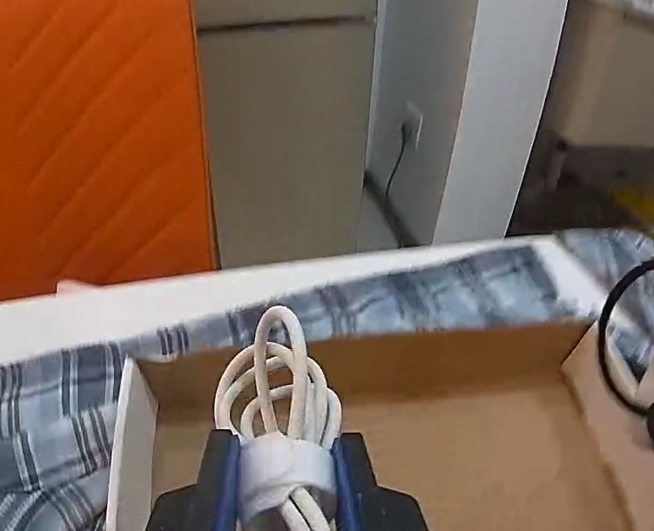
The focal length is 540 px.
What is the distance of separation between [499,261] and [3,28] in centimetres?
46.1

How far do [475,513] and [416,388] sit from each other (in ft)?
0.236

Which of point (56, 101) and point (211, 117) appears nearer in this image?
point (56, 101)

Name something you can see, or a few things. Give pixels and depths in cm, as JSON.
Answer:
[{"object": "orange chair", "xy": [45, 120], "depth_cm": 42.7}, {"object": "shallow cardboard box", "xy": [498, 469], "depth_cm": 23.9}]

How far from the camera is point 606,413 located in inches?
9.72

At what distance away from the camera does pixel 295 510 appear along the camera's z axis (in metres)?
0.098

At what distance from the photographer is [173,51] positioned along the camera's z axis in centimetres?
40.4

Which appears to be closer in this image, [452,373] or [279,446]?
[279,446]

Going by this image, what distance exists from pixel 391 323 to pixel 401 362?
0.194 ft

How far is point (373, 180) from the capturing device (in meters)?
1.683

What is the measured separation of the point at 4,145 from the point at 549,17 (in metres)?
1.081

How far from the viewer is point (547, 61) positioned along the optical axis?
3.605 feet

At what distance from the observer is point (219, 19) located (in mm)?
795

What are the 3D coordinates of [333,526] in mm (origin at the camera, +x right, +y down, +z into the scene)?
(2, 55, 103)

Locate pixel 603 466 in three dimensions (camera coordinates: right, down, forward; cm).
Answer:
(14.9, 10.2, 24.2)

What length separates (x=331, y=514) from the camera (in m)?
0.105

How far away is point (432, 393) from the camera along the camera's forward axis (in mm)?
268

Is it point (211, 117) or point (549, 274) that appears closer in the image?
point (549, 274)
